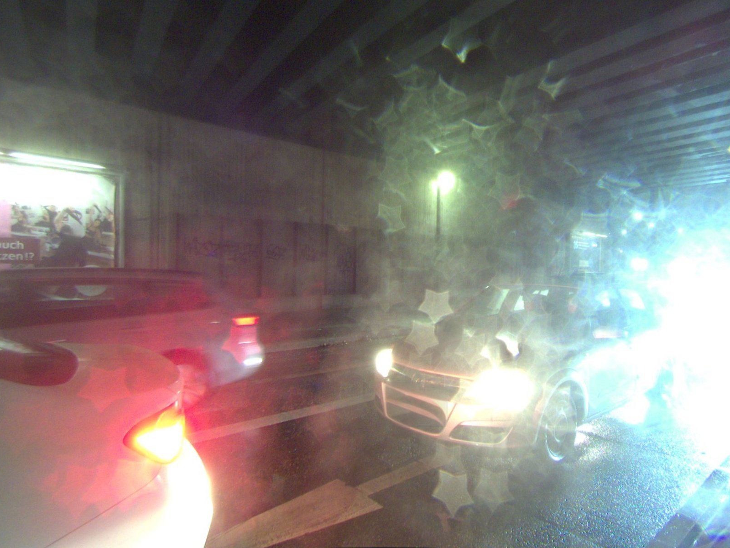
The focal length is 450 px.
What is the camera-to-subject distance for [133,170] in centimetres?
1011

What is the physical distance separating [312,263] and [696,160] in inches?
541

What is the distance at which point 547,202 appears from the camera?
21.7 m

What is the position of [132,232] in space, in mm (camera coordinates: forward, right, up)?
(10124, -5056, 873)

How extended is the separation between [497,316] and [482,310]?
199 millimetres

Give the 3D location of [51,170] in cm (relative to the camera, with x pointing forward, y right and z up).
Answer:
(910, -611, 195)

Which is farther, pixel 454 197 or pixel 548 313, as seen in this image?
pixel 454 197

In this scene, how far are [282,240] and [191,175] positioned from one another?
2.82 m

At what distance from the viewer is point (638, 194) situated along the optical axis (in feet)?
74.2

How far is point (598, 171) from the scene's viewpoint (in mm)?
17324

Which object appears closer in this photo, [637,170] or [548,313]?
[548,313]

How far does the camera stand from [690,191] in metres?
21.0

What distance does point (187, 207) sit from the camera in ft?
35.6

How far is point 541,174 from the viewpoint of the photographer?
1822 centimetres

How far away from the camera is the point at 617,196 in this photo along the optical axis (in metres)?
23.6

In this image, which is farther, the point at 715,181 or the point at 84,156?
the point at 715,181

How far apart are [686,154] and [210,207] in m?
15.0

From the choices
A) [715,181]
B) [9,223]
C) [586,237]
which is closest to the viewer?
[9,223]

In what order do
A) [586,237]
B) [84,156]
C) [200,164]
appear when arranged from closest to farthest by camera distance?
[84,156], [200,164], [586,237]

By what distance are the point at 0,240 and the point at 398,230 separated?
10375 mm

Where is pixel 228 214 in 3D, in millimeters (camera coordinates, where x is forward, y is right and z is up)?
(11475, -3406, 1430)

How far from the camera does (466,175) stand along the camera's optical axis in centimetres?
1882

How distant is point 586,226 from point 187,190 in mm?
21335
